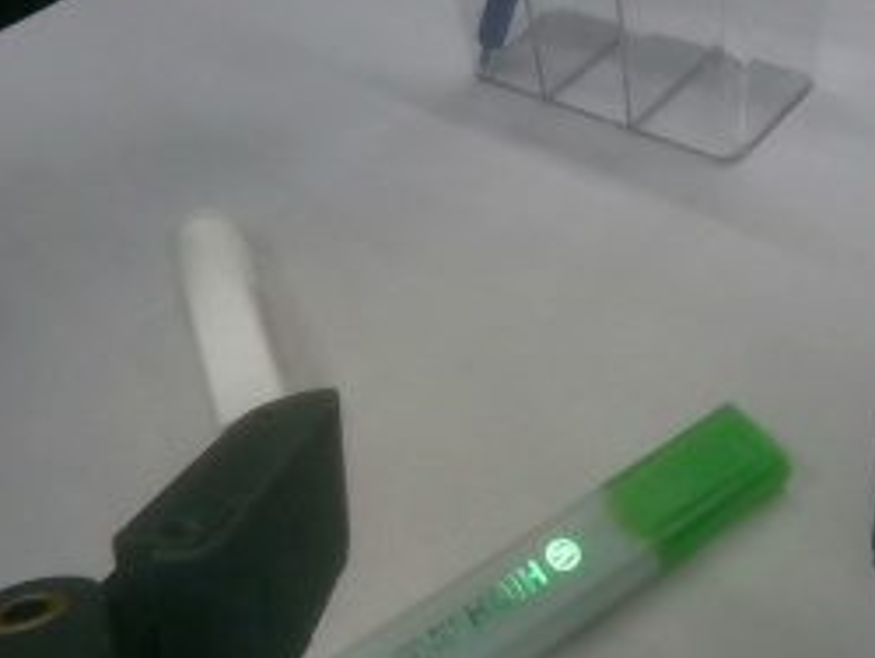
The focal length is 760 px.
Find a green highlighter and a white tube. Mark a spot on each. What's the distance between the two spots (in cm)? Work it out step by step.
Green highlighter: at (554, 582), depth: about 16.6 cm
White tube: at (229, 320), depth: about 22.3 cm
Gap in the image plane: about 11.3 cm
Depth gap = 22.3 - 16.6 = 5.7 cm
Distance = sqrt(gap in the image plane^2 + depth gap^2) = sqrt(11.3^2 + 5.7^2) = 12.7 cm
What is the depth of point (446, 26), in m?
0.35
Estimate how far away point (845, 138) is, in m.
0.26
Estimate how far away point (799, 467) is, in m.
0.19
